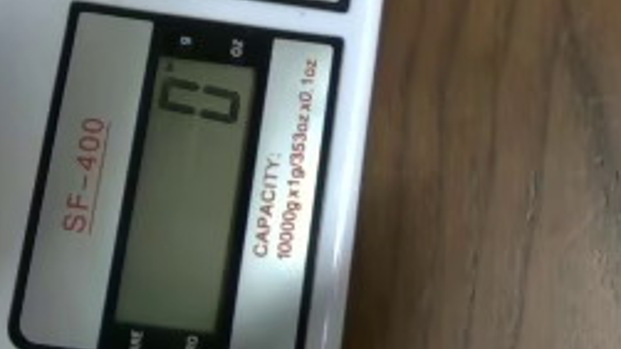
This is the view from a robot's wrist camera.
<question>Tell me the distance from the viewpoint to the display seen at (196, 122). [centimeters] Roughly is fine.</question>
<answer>Roughly 16 cm.</answer>
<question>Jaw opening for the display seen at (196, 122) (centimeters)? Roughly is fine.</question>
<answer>Roughly 2 cm.</answer>
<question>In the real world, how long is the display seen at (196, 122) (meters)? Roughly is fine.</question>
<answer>Roughly 0.05 m.</answer>
